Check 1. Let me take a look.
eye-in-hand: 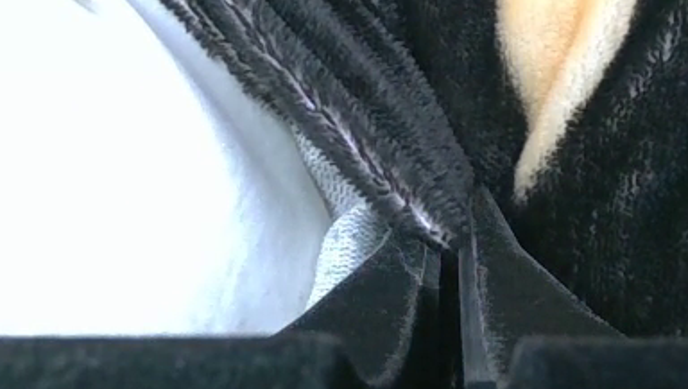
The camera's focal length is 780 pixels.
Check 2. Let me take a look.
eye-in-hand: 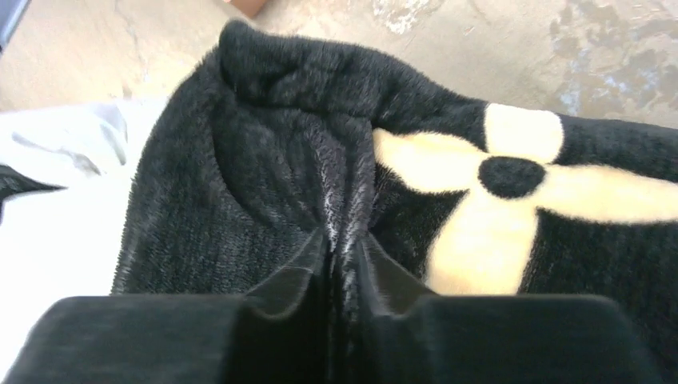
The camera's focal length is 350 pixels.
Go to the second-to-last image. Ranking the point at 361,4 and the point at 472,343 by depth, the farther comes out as the point at 361,4.
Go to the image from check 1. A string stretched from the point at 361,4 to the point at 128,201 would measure 2.0 in.
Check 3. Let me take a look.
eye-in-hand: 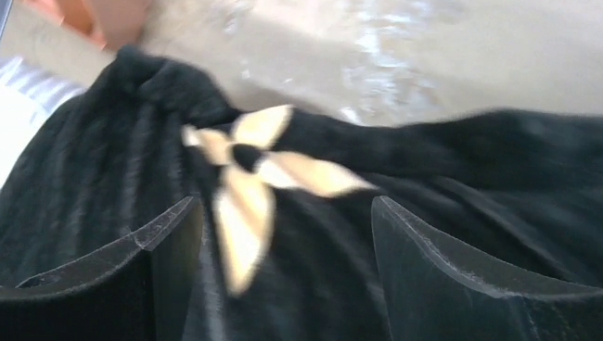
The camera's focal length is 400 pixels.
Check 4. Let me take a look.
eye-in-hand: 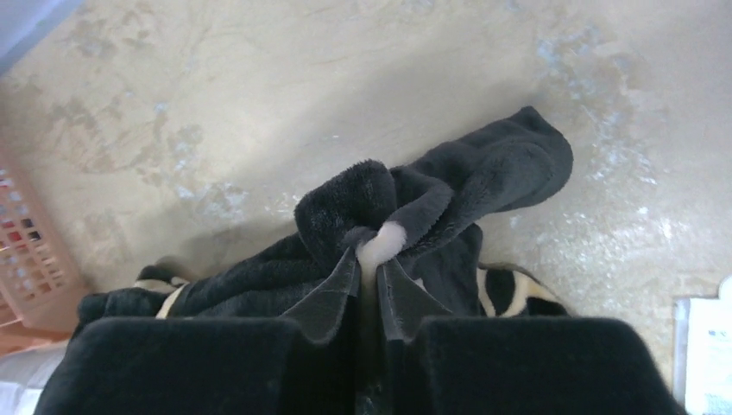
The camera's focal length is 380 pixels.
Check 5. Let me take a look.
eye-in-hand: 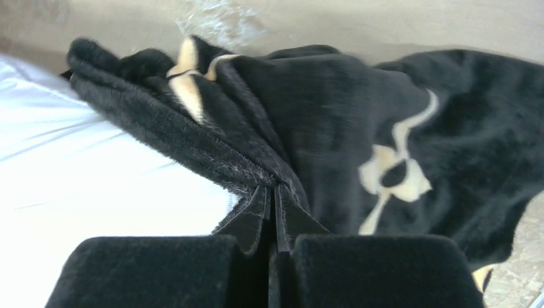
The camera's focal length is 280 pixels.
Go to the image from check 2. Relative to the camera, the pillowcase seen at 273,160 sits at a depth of 6.3 in.
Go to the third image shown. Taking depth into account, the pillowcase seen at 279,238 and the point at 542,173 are 5.8 in apart.
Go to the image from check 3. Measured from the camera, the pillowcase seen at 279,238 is 8.4 in away.
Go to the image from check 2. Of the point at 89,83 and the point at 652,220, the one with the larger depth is the point at 89,83.
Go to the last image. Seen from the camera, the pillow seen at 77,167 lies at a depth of 9.9 in.
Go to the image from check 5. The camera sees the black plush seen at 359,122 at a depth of 8.8 in.
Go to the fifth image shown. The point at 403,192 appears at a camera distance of 10.7 in.
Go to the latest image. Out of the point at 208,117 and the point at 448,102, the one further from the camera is the point at 448,102.
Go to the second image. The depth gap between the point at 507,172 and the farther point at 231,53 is 1.0 in.
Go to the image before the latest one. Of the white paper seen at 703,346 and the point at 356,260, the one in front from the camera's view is the point at 356,260.
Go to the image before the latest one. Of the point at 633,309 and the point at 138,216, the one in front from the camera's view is the point at 633,309.
